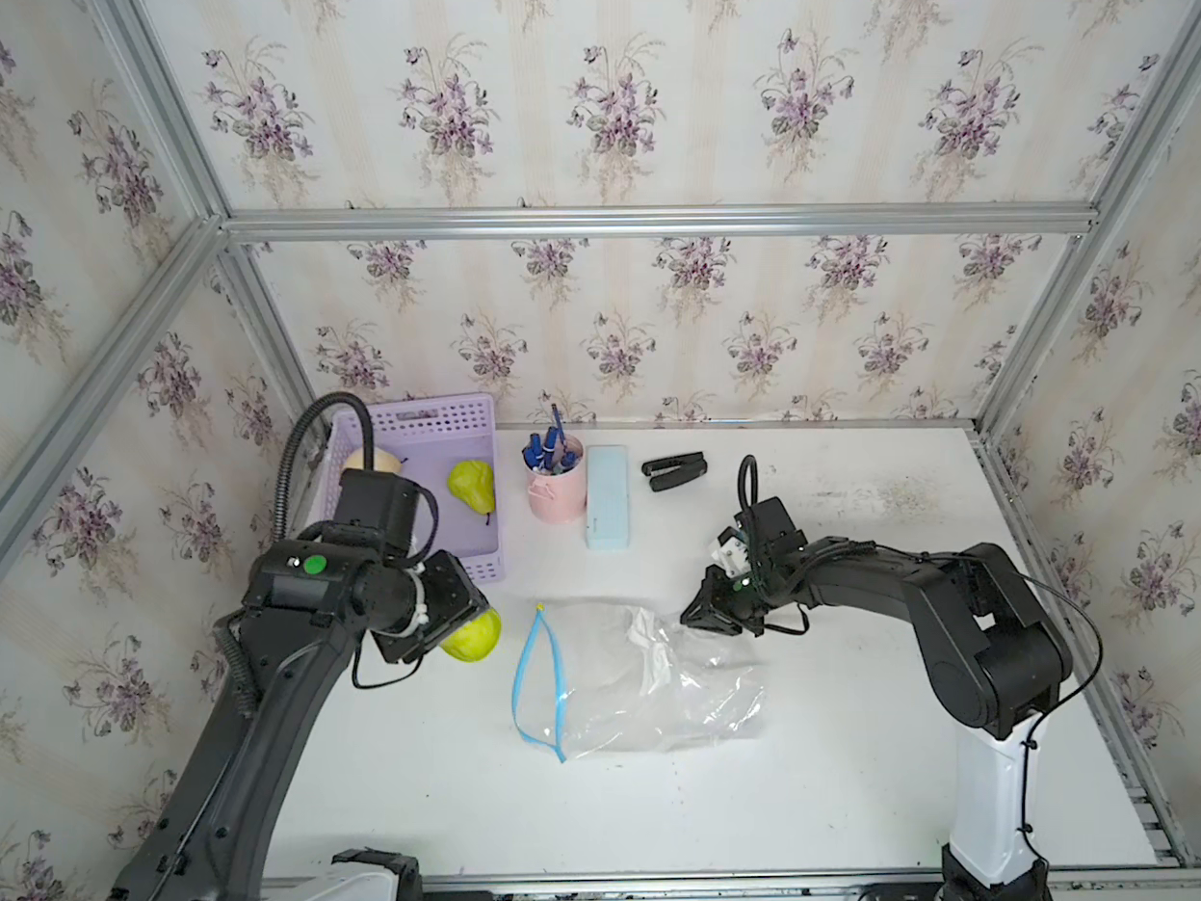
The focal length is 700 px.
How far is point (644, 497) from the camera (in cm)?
113.9
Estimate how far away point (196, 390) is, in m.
0.94
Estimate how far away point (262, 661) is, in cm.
45.1
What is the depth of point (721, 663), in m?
0.94
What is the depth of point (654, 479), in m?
1.14
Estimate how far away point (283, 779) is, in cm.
44.3
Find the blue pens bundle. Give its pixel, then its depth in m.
(552, 453), 1.076 m
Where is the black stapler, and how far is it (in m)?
(675, 469), 1.139 m
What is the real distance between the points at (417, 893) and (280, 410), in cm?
81.1
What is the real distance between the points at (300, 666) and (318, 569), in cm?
6.9
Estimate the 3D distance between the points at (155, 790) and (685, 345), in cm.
94.0
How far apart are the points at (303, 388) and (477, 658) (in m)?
0.68
